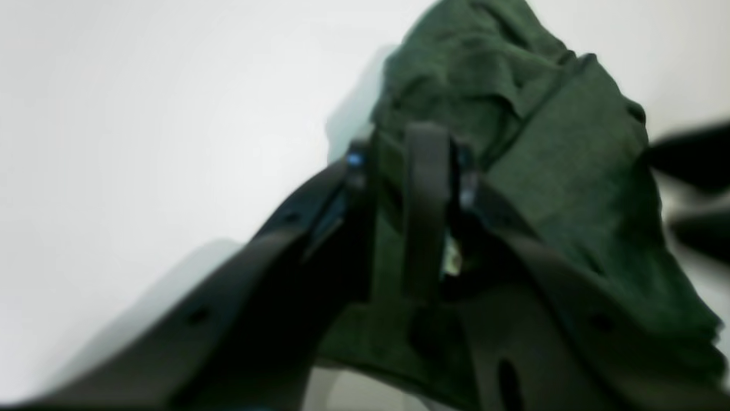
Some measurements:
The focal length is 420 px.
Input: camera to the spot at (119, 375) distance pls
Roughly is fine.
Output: ~2 inches
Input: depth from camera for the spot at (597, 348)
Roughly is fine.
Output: ~2 inches
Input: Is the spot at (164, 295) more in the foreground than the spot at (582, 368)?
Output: no
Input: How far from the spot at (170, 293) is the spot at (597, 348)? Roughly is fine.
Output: ~6 inches
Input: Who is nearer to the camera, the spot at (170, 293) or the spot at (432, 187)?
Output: the spot at (432, 187)
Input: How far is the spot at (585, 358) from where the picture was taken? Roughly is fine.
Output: ~2 inches
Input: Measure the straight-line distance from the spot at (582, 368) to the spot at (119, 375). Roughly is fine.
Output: ~2 inches
